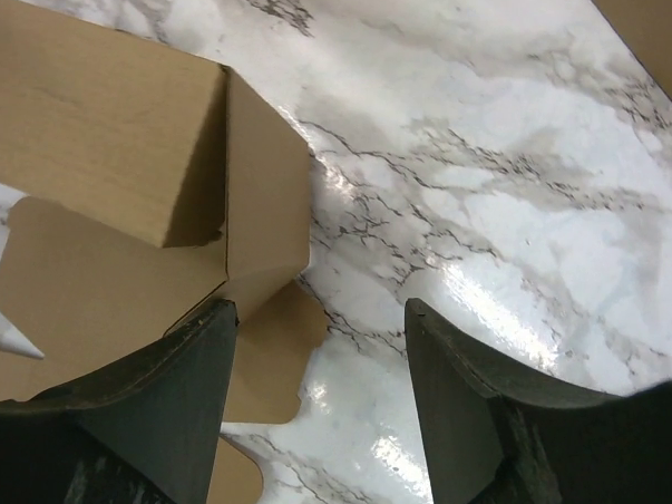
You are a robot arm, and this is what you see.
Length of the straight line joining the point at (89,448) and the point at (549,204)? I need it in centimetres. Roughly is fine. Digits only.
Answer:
22
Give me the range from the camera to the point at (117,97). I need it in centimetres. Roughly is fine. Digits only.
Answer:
13
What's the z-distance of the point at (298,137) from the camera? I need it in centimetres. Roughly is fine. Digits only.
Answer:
21
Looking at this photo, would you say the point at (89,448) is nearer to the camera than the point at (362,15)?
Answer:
yes
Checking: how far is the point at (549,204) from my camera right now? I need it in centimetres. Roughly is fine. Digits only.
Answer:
22
